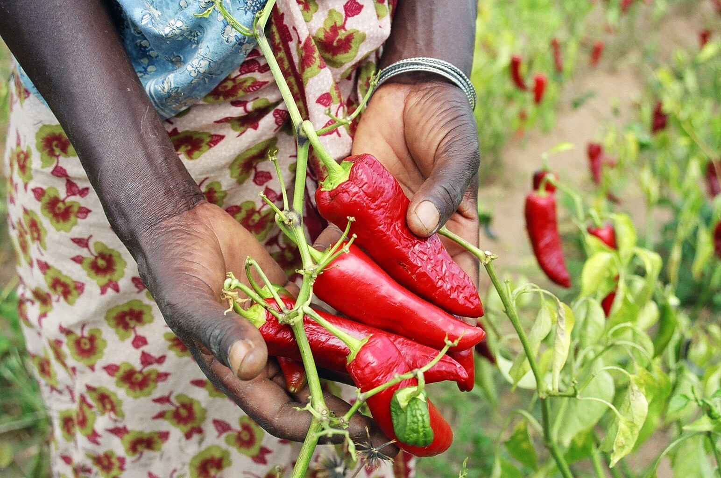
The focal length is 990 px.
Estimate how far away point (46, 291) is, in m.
0.693
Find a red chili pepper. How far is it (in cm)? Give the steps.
Position in the image: (339, 351)
Opposite edges: (251, 321), (465, 370)
Span in pixels = √((465 - 251)² + (370 - 321)²) = 220 px
Physical span ≈ 13.1 cm
Depth = focal length · physical span / span in pixels = 990 · 13.1 / 220 = 59.0 cm
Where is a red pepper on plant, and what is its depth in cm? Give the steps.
Position in the image: (388, 303)
Opposite edges: (323, 271), (474, 345)
Span in pixels = √((474 - 323)² + (345 - 271)²) = 168 px
Physical span ≈ 10.3 cm
Depth = focal length · physical span / span in pixels = 990 · 10.3 / 168 = 60.7 cm
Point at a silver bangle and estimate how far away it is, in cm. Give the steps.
Position in the image: (430, 68)
Opposite edges: (383, 68), (472, 83)
Span in pixels = √((472 - 383)² + (83 - 68)²) = 90 px
Physical span ≈ 6.1 cm
Depth = focal length · physical span / span in pixels = 990 · 6.1 / 90 = 67.1 cm
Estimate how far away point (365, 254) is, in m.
0.614
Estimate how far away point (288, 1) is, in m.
0.604
